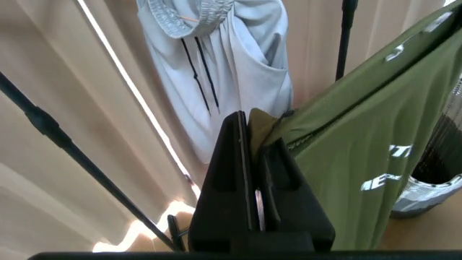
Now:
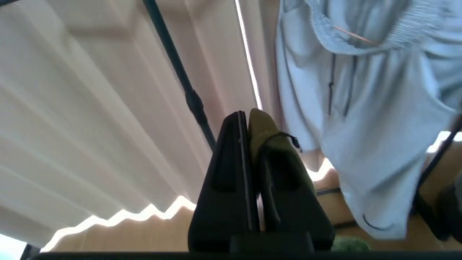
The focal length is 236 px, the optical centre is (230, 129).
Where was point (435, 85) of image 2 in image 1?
[259, 50]
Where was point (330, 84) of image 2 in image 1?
[195, 77]
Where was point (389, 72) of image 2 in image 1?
[225, 47]
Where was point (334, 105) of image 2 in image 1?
[208, 98]
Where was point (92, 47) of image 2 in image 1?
out of view
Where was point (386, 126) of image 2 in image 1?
[242, 103]
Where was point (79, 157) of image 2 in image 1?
out of view
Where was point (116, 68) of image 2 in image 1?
out of view
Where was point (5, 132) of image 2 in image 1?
out of view
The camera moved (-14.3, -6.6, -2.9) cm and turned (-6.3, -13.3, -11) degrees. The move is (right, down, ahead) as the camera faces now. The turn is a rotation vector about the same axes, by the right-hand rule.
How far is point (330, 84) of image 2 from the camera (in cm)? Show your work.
In image 1: (195, 77)
Lens distortion: small
Corrected for the turn = (195, 77) rotated by (6.3, 13.3, 11) degrees = (263, 49)
Disparity in x = 263 − 330 = -67 px
Pixels from centre = 263 − 230 = 33 px
Depth = (focal length × move right − pixels from centre × move ahead) / disparity = (236 × (-14.3) − 33 × (-2.9)) / (-67) = (-3374.8 − (-95.7)) / (-67) = -3279.1 / (-67) = 48.9 cm
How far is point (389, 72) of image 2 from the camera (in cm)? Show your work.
In image 1: (225, 47)
Lens distortion: small
Corrected for the turn = (225, 47) rotated by (6.3, 13.3, 11) degrees = (301, 20)
Disparity in x = 301 − 389 = -88 px
Pixels from centre = 301 − 230 = 71 px
Depth = (focal length × move right − pixels from centre × move ahead) / disparity = (236 × (-14.3) − 71 × (-2.9)) / (-88) = (-3374.8 − (-205.9)) / (-88) = -3168.9 / (-88) = 36.0 cm
